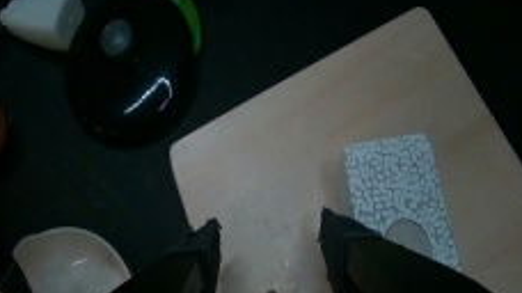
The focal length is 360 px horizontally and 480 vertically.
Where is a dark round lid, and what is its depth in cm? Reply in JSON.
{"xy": [129, 76], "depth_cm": 29.2}
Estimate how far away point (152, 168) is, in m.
0.286
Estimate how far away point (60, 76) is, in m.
0.317
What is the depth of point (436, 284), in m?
0.085
